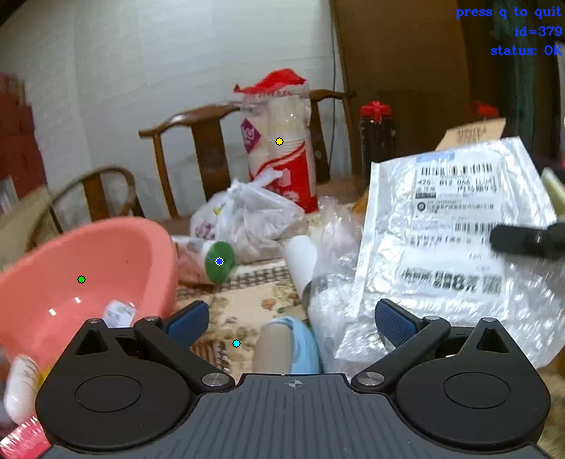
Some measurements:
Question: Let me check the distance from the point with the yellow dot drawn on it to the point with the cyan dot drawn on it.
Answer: About 12.1 inches.

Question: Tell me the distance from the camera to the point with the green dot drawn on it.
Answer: About 10.1 inches from the camera.

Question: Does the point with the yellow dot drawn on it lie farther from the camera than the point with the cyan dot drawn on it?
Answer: yes

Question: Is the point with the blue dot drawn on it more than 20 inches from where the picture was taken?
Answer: no

